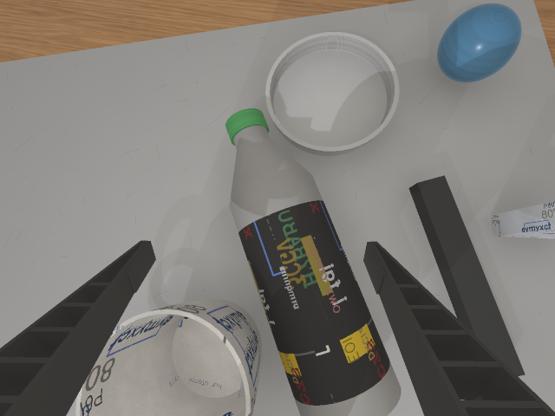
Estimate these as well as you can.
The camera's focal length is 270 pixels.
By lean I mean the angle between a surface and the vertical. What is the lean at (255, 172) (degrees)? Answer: 63
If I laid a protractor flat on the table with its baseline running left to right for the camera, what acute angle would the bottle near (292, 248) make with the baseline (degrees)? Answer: 70
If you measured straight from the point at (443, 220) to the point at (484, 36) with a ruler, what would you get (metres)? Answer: 0.127
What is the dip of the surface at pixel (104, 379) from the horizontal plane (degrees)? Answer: 87
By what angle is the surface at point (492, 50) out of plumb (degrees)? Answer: 41
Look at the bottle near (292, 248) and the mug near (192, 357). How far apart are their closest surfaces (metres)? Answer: 0.011
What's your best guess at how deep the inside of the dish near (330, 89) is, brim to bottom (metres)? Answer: 0.015
